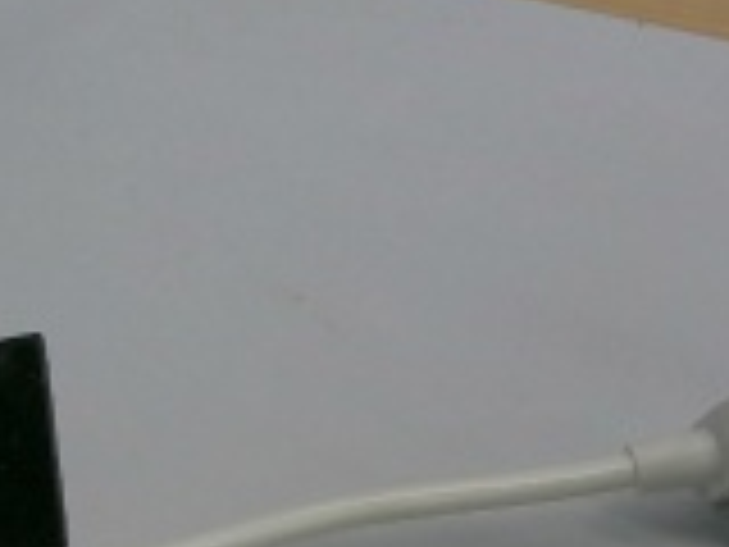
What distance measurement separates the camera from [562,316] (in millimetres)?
259

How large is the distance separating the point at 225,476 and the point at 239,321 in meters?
0.052

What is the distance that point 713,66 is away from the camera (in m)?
0.335

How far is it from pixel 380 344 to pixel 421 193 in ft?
0.207

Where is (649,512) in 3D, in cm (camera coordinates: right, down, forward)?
(6.2, 5.2, 21.2)

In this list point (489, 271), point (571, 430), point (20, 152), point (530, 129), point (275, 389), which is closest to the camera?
point (571, 430)

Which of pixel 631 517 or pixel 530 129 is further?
pixel 530 129

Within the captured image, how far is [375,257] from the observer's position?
0.938ft

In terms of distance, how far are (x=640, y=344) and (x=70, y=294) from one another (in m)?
0.161

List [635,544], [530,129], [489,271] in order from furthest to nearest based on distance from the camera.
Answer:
[530,129] → [489,271] → [635,544]

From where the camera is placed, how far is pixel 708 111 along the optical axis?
31.7cm

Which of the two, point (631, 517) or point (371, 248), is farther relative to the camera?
point (371, 248)

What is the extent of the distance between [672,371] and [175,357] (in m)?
0.129

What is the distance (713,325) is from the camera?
0.249 m

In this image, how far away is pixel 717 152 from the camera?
301mm

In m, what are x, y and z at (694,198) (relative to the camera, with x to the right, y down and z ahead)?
(0.097, -0.022, 0.287)

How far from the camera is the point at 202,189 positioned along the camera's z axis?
0.321 meters

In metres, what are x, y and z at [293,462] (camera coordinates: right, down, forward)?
(-0.016, 0.045, 0.235)

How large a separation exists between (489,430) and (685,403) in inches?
1.86

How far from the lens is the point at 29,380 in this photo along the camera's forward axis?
0.089 metres

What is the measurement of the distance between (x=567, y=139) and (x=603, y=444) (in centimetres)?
12.1

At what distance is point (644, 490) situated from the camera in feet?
0.646

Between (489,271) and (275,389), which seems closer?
(275,389)
